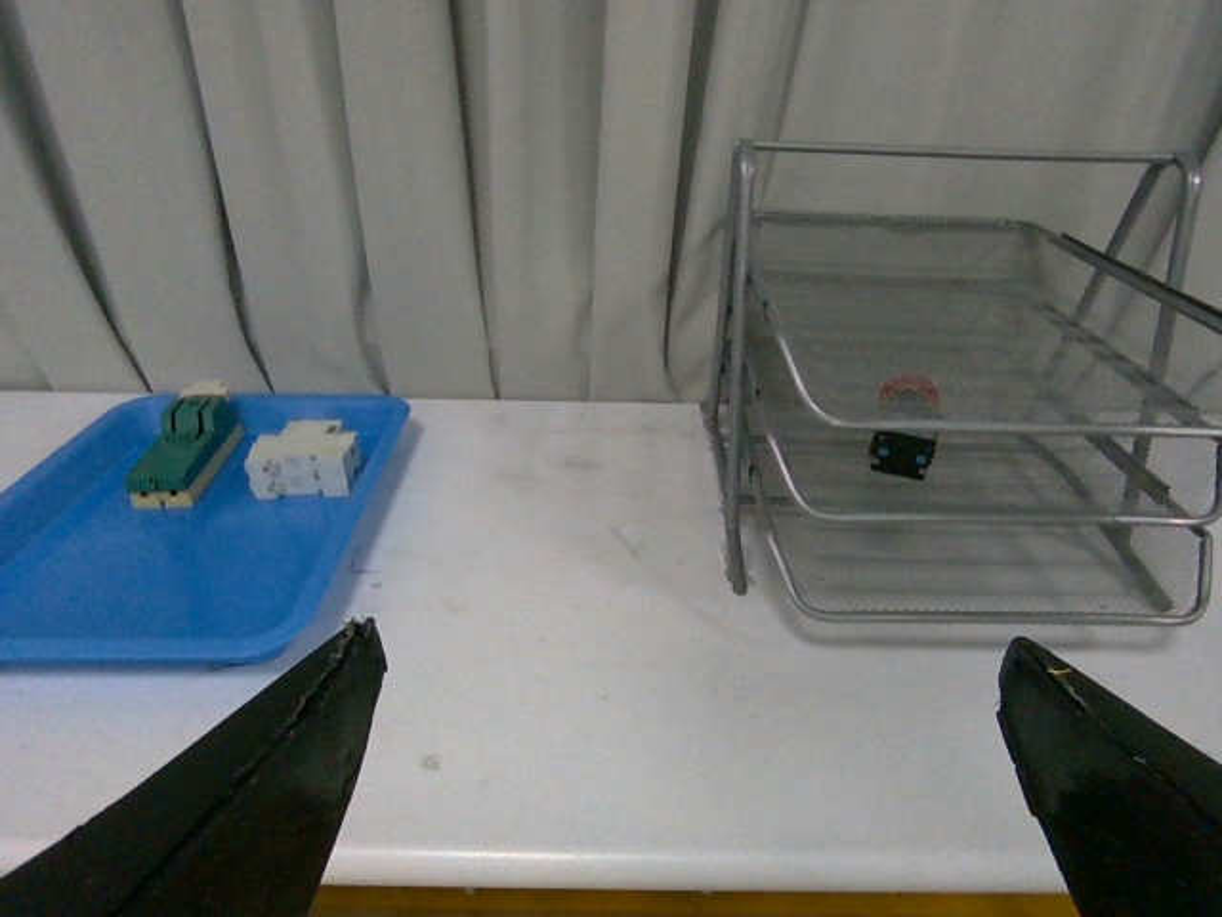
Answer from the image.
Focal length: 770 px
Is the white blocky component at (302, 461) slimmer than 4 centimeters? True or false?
False.
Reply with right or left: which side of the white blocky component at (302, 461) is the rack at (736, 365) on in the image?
right
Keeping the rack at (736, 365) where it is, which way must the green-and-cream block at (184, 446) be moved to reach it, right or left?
right
